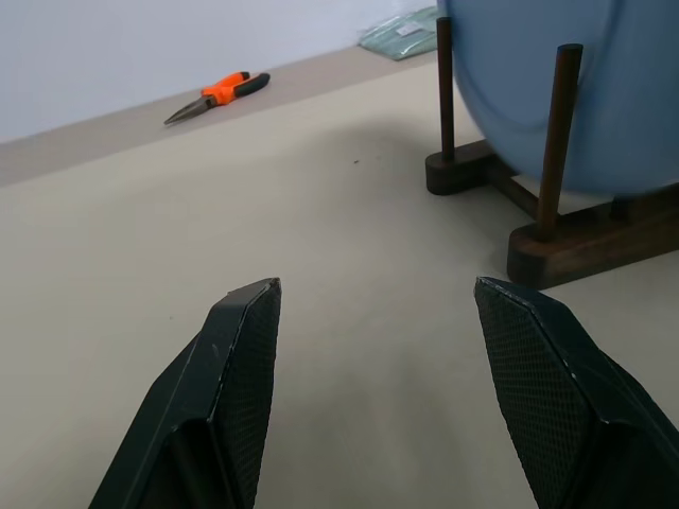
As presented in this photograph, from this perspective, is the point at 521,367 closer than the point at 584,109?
Yes

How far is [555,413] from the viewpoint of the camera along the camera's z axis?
6.8cm

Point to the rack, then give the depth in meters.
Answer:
[573,249], 0.176 meters

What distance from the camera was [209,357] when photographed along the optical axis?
2.66 inches

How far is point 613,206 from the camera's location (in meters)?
0.182

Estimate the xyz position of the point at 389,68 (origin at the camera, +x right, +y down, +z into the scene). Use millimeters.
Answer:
(62, -229, 509)

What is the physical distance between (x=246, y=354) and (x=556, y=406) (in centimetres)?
5.2

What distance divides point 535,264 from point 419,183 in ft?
0.360

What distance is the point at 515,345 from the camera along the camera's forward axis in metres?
0.082

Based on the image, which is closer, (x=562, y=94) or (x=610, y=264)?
(x=562, y=94)

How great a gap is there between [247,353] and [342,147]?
277mm

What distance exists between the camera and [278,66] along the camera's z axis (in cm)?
62.0

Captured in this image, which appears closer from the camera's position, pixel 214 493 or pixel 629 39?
pixel 214 493

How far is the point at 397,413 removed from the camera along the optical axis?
0.140 meters

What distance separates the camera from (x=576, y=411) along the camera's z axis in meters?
0.062

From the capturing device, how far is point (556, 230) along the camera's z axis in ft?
0.600

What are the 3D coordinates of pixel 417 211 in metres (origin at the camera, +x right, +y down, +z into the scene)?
(0.046, -0.026, 0.245)

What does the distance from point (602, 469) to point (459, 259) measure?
0.484ft
